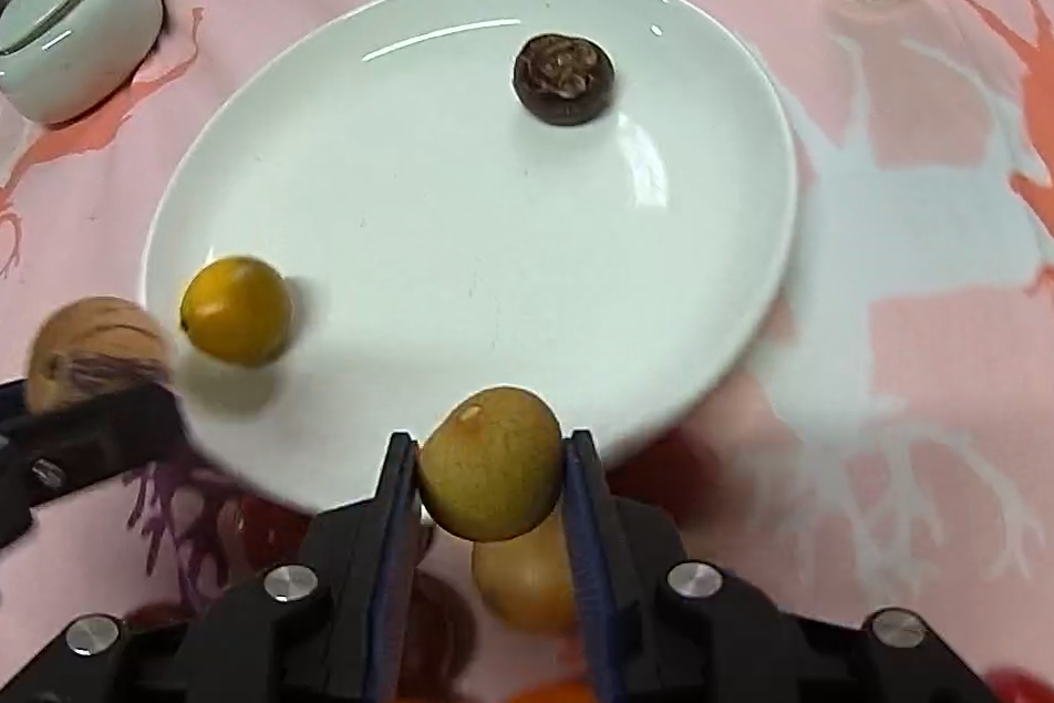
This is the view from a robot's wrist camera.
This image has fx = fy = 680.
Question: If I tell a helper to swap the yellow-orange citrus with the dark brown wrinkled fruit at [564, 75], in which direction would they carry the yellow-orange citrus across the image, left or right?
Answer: right

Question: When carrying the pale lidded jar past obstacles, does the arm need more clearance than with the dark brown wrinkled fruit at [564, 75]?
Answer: yes

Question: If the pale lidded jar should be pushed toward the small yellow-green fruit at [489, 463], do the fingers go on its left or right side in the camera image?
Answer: left

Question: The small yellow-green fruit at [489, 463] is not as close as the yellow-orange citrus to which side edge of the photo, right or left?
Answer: left

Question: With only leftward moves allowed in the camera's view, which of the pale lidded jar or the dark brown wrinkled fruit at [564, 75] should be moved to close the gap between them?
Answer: the dark brown wrinkled fruit

